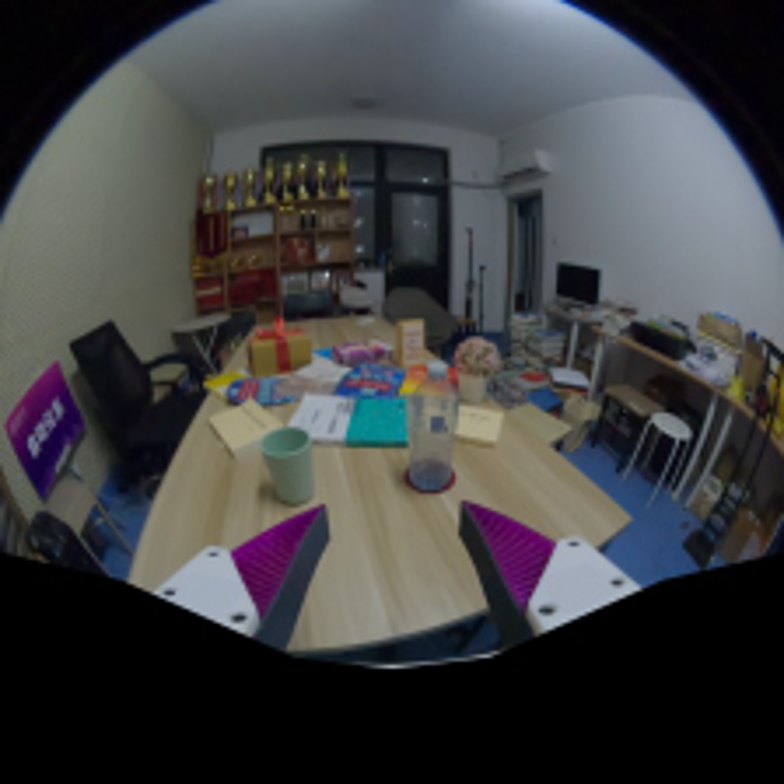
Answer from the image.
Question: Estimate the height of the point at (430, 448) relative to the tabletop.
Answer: The point at (430, 448) is 3 inches above the tabletop.

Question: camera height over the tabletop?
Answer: The lens's height over the tabletop is 14 inches.

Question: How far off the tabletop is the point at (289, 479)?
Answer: Relative to the tabletop, the height of the point at (289, 479) is 2 inches.

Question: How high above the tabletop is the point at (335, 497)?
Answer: Relative to the tabletop, the height of the point at (335, 497) is 0 inches.

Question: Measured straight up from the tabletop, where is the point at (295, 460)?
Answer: Relative to the tabletop, the height of the point at (295, 460) is 3 inches.

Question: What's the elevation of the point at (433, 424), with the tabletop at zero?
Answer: Measured up from the tabletop, the point at (433, 424) is at 5 inches.

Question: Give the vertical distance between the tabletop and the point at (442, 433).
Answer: Measured up from the tabletop, the point at (442, 433) is at 5 inches.

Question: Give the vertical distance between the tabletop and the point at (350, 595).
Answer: The point at (350, 595) is 0 inches above the tabletop.

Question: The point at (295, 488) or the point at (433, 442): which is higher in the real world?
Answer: The one that's higher is the point at (433, 442).

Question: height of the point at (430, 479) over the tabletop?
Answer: Relative to the tabletop, the height of the point at (430, 479) is 1 inch.

